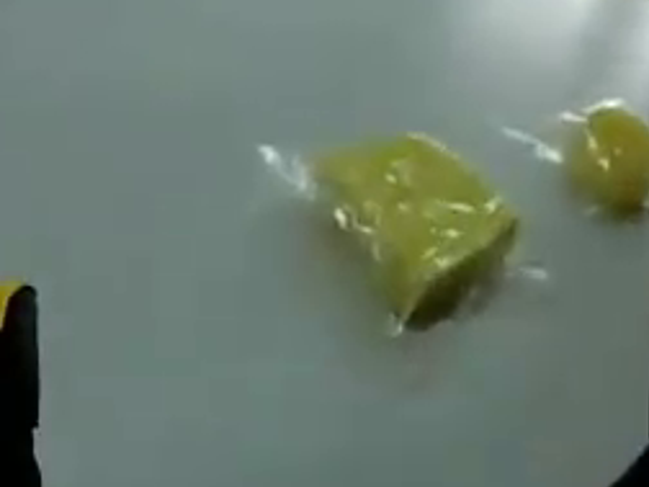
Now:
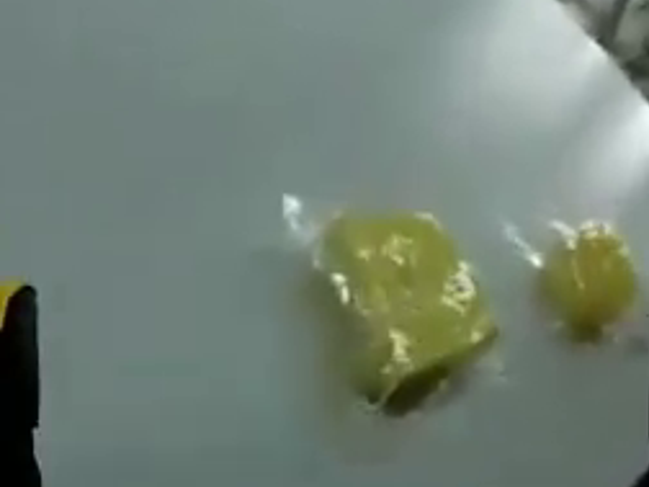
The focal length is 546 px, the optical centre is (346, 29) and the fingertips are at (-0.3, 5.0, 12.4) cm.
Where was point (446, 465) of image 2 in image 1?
[496, 368]
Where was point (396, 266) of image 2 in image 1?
[390, 185]
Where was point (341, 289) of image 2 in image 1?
[339, 217]
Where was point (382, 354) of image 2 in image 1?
[395, 269]
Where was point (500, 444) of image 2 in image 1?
[553, 336]
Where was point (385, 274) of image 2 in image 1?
[379, 194]
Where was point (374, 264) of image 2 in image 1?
[366, 186]
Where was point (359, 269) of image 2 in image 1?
[351, 194]
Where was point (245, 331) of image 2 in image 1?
[258, 280]
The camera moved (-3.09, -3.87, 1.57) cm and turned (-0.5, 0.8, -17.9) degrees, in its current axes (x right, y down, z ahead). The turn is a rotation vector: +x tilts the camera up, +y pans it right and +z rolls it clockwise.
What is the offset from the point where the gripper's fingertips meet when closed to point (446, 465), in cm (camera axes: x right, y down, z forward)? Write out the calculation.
In image 1: (496, 368)
Lens distortion: too large to triangulate
Depth ≈ 20.2 cm
Right of the camera ≈ 4.9 cm
Down from the camera ≈ 21.5 cm
Offset = (right, down, depth) - fingertips = (4.9, 21.5, 20.2) - (-0.3, 5.0, 12.4) = (5.2, 16.5, 7.8) cm
Would the fingertips close on that exact spot? no
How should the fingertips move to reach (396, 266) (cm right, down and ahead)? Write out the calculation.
In image 1: (390, 185)
Lens distortion: too large to triangulate
Depth ≈ 25.2 cm
Right of the camera ≈ 2.5 cm
Down from the camera ≈ 11.8 cm
Offset = (right, down, depth) - fingertips = (2.5, 11.8, 25.2) - (-0.3, 5.0, 12.4) = (2.8, 6.8, 12.8) cm
Would the fingertips close on that exact spot? no
